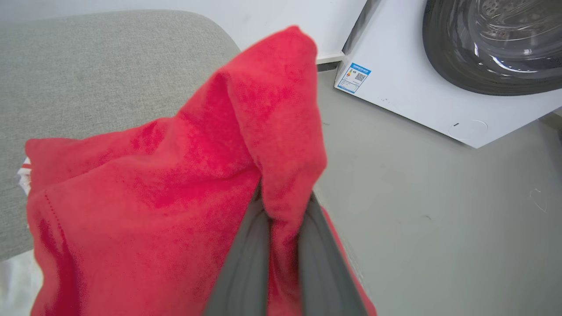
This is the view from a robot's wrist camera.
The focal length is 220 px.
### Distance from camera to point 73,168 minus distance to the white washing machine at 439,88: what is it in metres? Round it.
-0.58 meters

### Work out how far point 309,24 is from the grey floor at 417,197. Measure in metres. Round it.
0.64 meters

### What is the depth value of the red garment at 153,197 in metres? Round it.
0.11 meters

